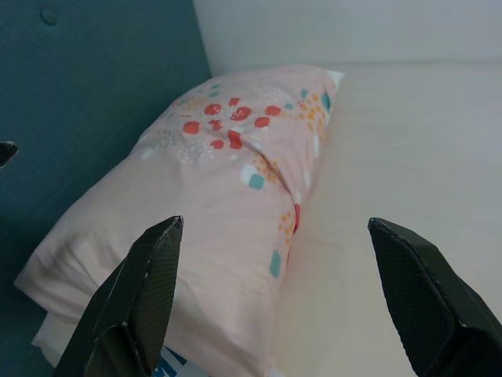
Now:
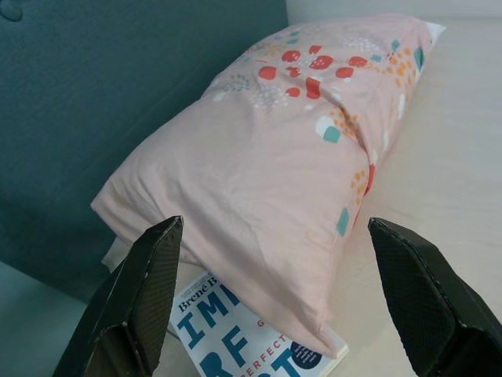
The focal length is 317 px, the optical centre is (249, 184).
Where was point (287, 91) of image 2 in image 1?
[211, 144]
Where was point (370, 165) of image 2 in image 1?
[295, 205]
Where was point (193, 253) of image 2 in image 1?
hidden
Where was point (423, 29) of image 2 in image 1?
[327, 77]
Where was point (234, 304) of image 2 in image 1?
[182, 363]
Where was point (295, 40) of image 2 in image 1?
[215, 93]
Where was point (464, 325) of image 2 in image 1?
on the gripper
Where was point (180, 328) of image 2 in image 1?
out of view
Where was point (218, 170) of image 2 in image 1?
hidden
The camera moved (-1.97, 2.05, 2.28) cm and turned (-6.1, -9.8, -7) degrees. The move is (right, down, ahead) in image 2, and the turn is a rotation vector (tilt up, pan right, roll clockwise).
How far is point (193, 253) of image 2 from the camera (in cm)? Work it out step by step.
In image 1: hidden, so can't triangulate
Depth by eye ≈ 40.1 cm
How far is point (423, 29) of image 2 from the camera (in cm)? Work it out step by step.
In image 1: (327, 77)
Lens distortion: small
Corrected for the turn = (327, 77) rotated by (6.1, 9.8, 7) degrees = (409, 45)
Parallax in y = 45 - 29 = 16 px
Pixels from centre = 45 - 184 = -139 px
Depth = (focal length · move down - pixels from centre · move ahead) / parallax = (317 · 2.05 - (-139) · 2.28) / 16 = (649.85 - (-316.92)) / 16 = 966.77 / 16 = 60.4 cm
